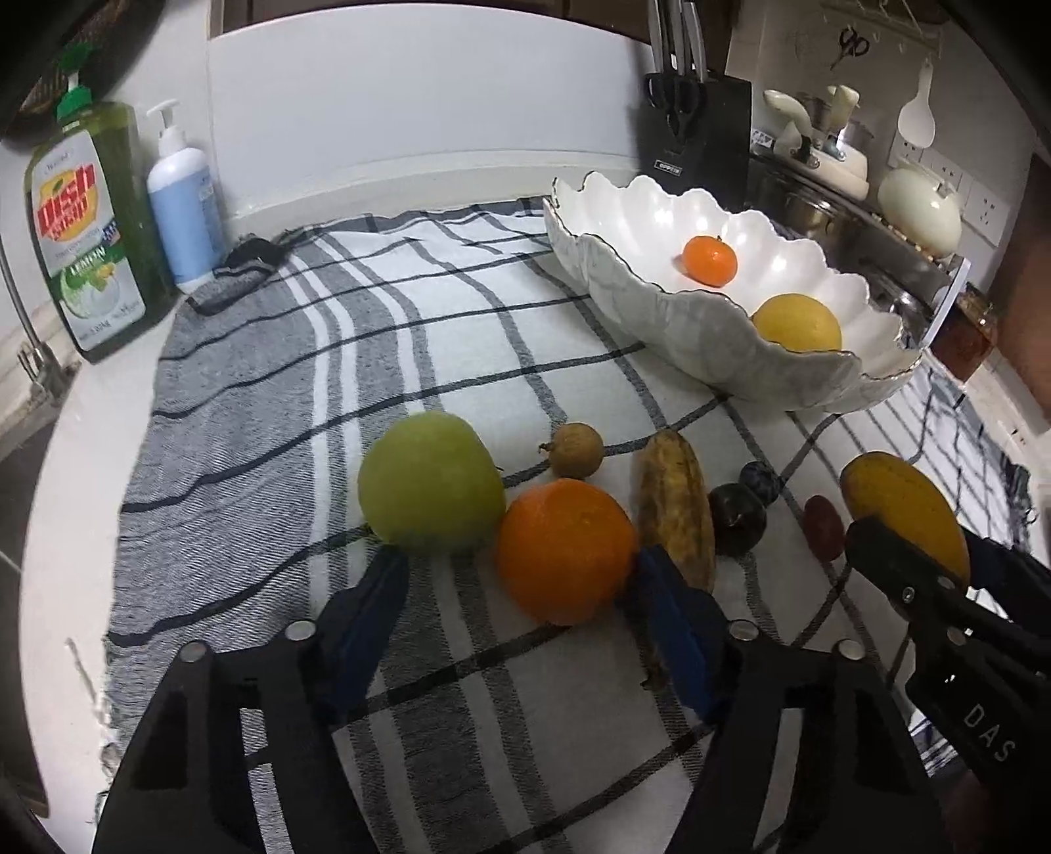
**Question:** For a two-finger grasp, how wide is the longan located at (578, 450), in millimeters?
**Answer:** 25 millimeters

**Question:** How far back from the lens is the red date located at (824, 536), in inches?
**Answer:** 5.6 inches

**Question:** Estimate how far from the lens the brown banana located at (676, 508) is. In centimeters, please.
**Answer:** 12.9 centimeters

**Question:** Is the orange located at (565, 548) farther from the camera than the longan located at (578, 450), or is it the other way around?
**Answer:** the longan

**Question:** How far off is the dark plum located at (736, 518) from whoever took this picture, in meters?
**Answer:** 0.139 meters

